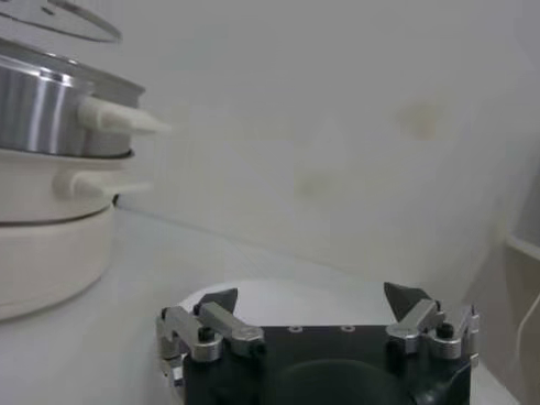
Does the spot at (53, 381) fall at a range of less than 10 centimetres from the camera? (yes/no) No
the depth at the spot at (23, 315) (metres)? The depth is 0.334 metres.
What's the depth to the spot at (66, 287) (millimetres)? Roughly 352 millimetres.
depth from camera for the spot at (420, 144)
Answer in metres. I'd say 0.665 metres.
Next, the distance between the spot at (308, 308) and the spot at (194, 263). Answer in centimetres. Somewhere around 18.3 centimetres.
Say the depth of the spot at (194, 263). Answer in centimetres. The camera is 54.1 centimetres from the spot at (194, 263).
